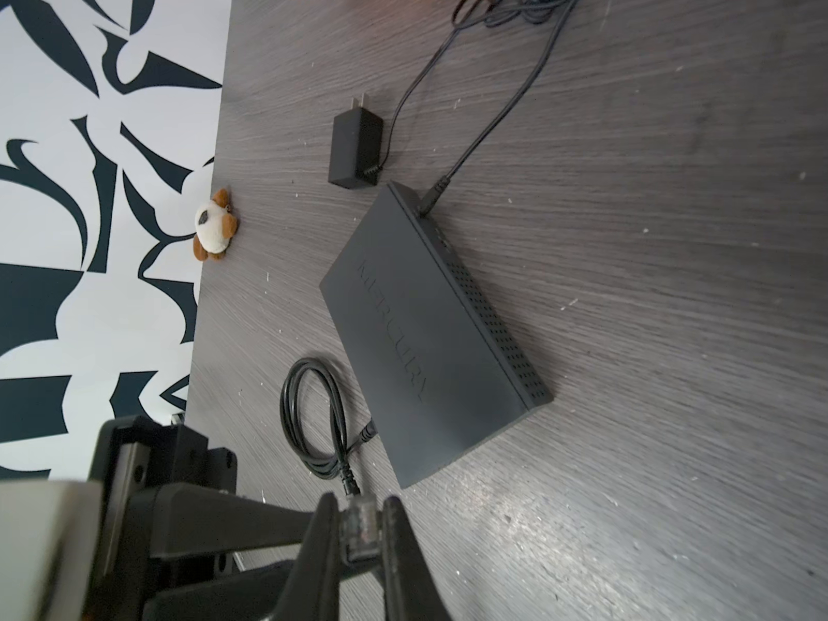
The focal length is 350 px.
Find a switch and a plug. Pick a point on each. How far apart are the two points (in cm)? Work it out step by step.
Switch: pixel (428, 343), depth ≈ 20.6 cm
Plug: pixel (361, 530), depth ≈ 8.6 cm
Offset across the image ≈ 4.9 cm
Depth offset = 20.6 - 8.6 = 12.0 cm
Total distance = sqrt(offset across the image^2 + depth offset^2) = sqrt(4.9^2 + 12.0^2) = 13.0 cm
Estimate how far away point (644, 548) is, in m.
0.15
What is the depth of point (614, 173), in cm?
16.1
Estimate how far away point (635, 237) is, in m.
0.15
